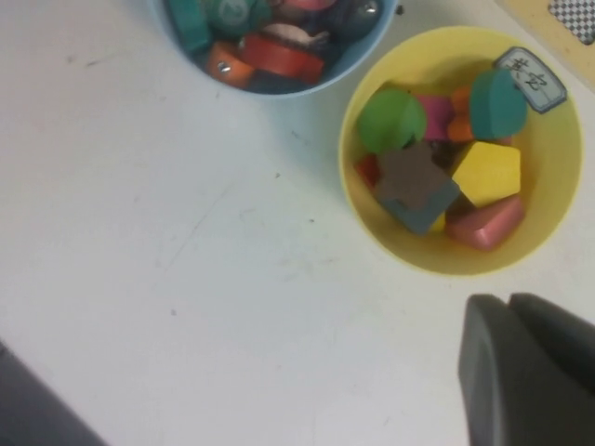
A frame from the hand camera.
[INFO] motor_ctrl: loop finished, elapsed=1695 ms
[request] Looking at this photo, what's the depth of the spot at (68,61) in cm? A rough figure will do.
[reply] 31 centimeters.
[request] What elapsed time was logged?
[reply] The logged elapsed time was 1695 ms.
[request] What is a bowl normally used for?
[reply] A bowl is normally used for holding food or small items.
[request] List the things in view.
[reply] Two bowls, colourful blocks, white tabletop, dark gripper parts
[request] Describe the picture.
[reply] Two round bowls filled with colourful blocks and small objects sit on a scuffed white surface, with dark gripper parts at the lower edges.
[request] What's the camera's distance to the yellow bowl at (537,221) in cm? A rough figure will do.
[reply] 29 centimeters.
